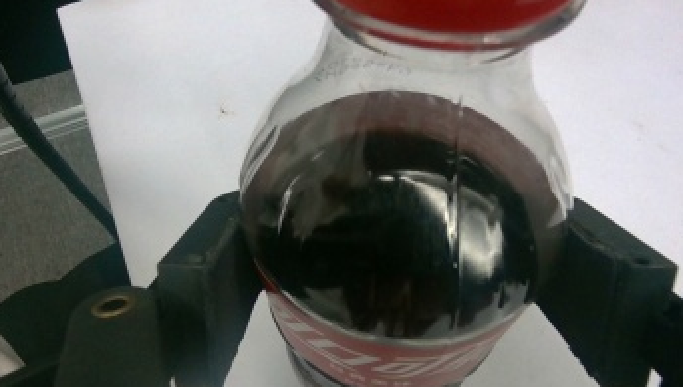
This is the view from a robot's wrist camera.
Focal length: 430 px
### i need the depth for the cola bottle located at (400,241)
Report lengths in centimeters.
The depth is 7.1 centimeters.

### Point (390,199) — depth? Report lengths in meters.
That's 0.071 meters.

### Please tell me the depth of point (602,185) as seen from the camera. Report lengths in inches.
I'd say 9.6 inches.

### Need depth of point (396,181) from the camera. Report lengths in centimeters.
About 7.1 centimeters.

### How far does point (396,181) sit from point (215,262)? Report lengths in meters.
Best guess: 0.034 meters.

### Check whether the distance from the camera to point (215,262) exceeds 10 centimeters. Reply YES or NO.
NO

